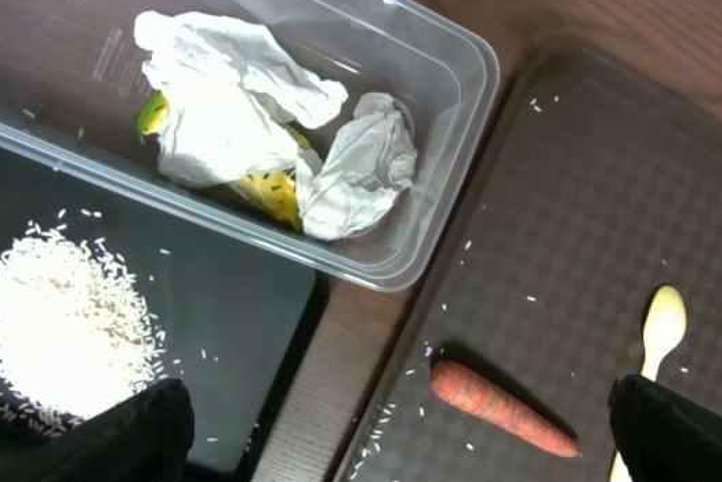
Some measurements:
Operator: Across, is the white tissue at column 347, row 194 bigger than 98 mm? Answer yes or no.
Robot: no
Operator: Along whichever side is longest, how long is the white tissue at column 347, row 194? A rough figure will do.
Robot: around 9 cm
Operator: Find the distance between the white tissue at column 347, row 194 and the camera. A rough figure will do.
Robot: Approximately 26 cm.
